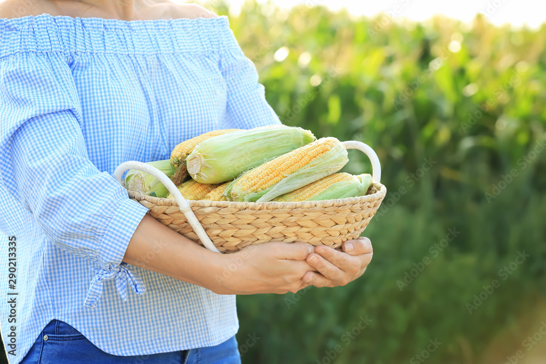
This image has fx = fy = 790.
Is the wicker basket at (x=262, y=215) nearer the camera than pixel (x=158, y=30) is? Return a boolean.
True
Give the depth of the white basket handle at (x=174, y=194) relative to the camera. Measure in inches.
44.9 inches.
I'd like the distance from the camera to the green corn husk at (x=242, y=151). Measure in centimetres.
127.2 centimetres.
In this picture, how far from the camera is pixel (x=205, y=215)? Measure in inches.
45.5 inches.
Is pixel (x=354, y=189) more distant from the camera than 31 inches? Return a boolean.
True
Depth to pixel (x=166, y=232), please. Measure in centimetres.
117.7 centimetres.
